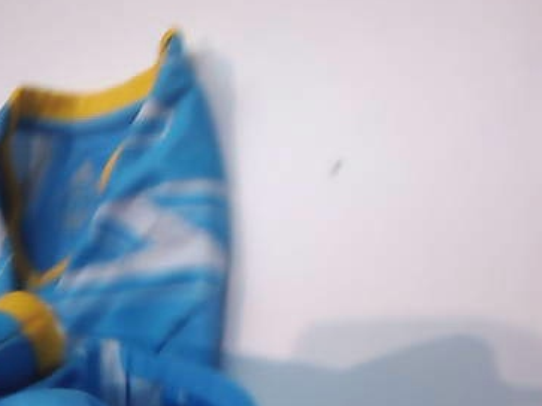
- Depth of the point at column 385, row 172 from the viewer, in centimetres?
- I'd say 27.4 centimetres.
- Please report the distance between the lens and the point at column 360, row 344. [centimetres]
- Roughly 25.3 centimetres.
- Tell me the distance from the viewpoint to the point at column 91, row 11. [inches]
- 17.1 inches or so.
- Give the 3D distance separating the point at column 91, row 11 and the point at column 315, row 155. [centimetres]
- About 21.8 centimetres apart.
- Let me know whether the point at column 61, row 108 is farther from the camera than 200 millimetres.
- Yep.
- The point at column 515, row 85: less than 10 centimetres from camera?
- Nope.
